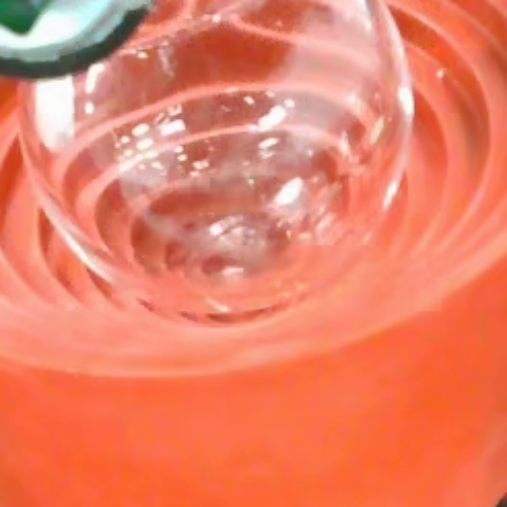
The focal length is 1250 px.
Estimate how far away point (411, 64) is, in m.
0.169
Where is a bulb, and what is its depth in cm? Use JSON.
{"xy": [215, 167], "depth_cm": 15.0}
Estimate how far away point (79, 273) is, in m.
0.161
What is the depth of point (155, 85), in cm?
14.8
